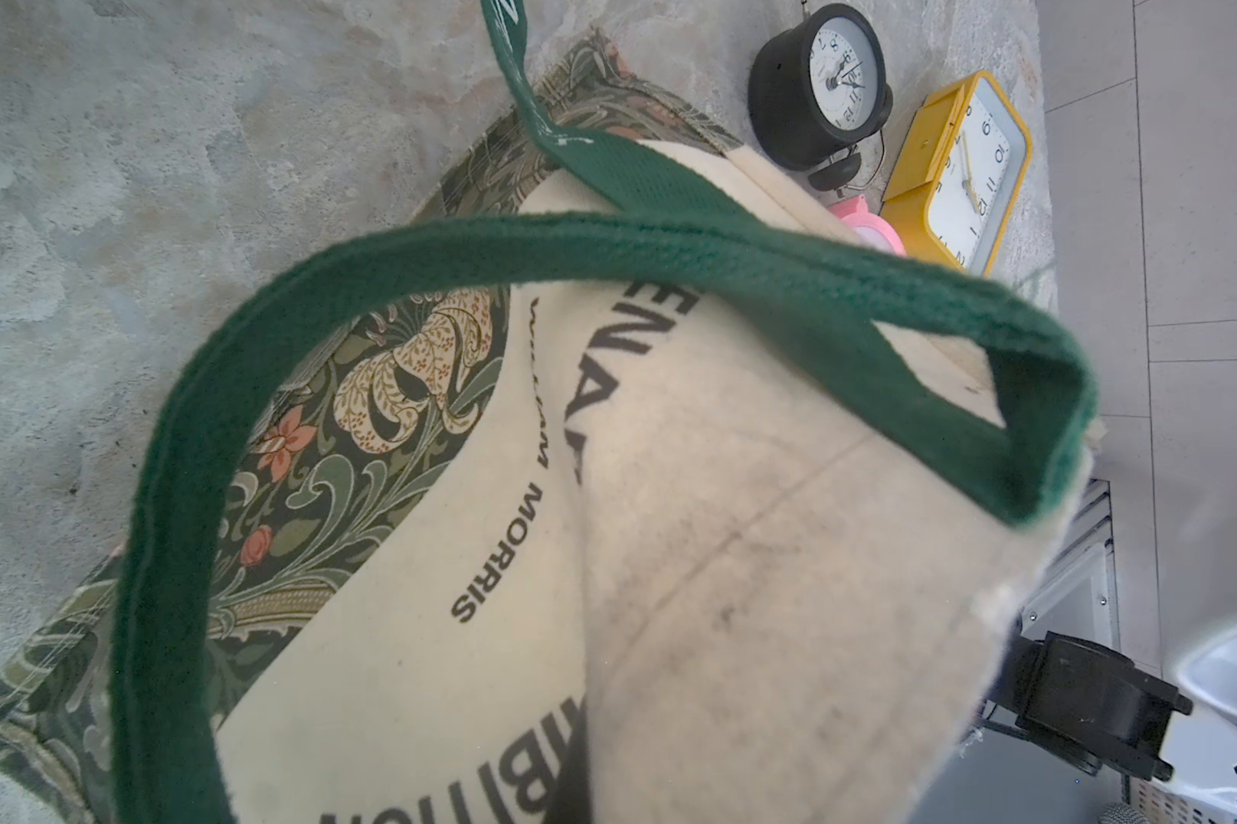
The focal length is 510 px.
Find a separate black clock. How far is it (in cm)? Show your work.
Pixel: (816, 80)
Opposite edges: (758, 55), (881, 124)
Span in the image = √((881 - 758)² + (124 - 55)²) = 141 px
True span ≈ 10.0 cm
Depth = focal length × true span / span in the image = 510 × 10.0 / 141 = 36.2 cm
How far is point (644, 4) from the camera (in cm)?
32.8
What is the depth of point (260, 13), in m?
0.241
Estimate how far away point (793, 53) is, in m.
0.346
